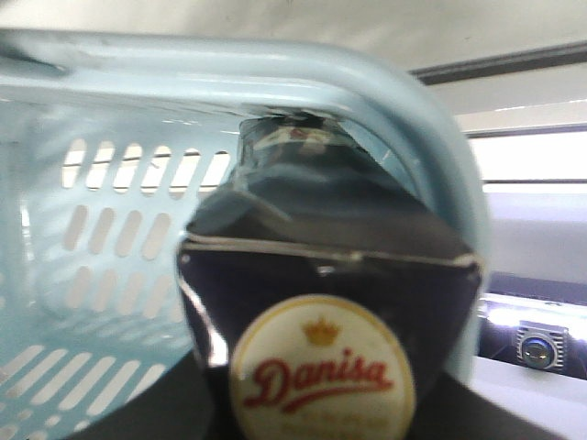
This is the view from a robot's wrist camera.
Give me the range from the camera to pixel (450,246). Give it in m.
about 0.075 meters
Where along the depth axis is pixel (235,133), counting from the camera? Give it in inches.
about 9.8 inches
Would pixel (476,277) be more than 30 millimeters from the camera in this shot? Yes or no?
yes
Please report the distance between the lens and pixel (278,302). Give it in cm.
about 7.1 centimeters
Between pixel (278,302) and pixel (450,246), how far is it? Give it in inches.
about 1.2 inches
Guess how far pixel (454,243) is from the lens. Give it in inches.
about 3.0 inches
